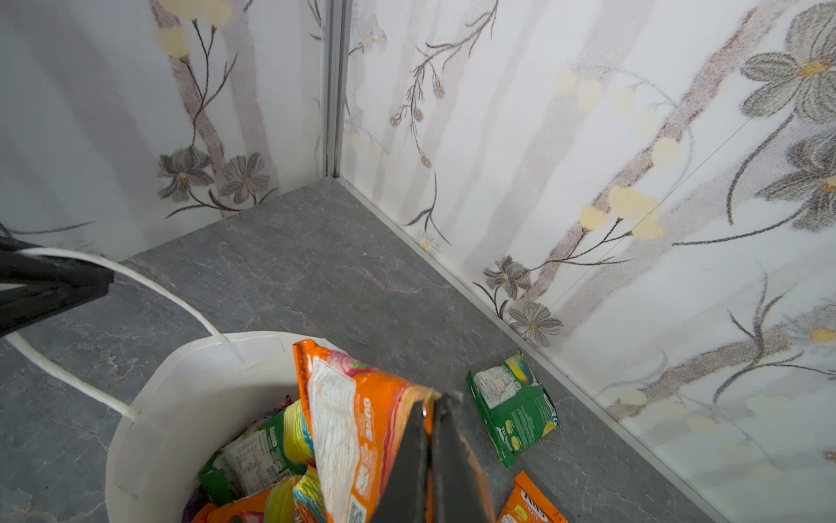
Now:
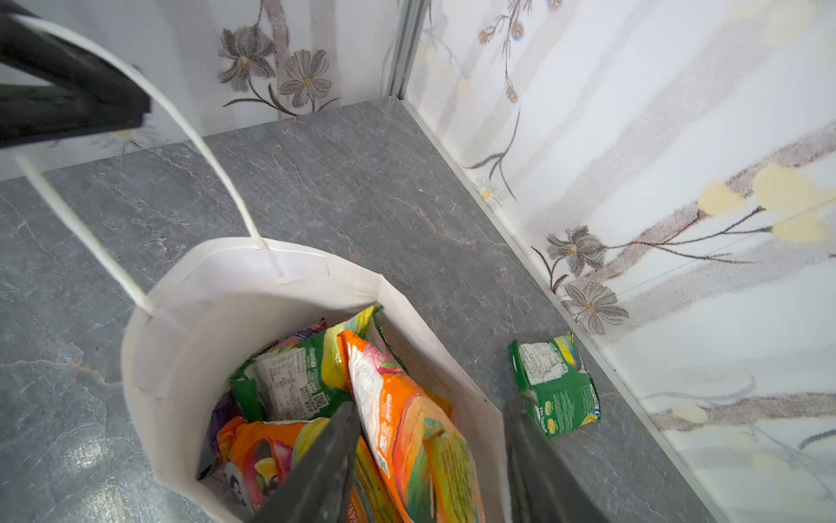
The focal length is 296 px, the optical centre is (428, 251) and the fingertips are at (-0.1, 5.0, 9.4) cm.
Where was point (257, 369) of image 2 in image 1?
[225, 459]
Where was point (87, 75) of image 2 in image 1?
[67, 273]
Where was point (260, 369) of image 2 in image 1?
[228, 458]
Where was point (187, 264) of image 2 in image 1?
[162, 371]
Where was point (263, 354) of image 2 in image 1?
[230, 443]
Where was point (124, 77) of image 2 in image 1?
[95, 266]
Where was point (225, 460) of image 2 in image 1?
out of view
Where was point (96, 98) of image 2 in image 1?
[73, 286]
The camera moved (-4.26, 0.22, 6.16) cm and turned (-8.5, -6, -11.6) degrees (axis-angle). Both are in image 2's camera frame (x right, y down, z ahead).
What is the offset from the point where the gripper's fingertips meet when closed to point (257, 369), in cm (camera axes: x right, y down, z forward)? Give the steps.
In image 1: (225, 459)
Lens distortion: small, but non-square pixels can throw off triangulation
Estimated depth: about 25.1 cm
Right of the camera: about -14.7 cm
Down from the camera: about 9.5 cm
Offset = (right, down, depth) - fingertips = (-14.7, 9.5, 25.1) - (-0.1, 5.0, 9.4) = (-14.6, 4.5, 15.7) cm
Between the fingers? no
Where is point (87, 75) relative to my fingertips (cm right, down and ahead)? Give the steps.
In image 1: (67, 273)
Lens distortion: small, but non-square pixels can throw off triangulation
Estimated depth: about 9.6 cm
Right of the camera: about -11.1 cm
Down from the camera: about -5.3 cm
Offset = (right, down, depth) - fingertips = (-11.1, -5.3, 9.6) - (-0.1, 5.0, 9.4) = (-11.0, -10.3, 0.2) cm
Between the fingers? no
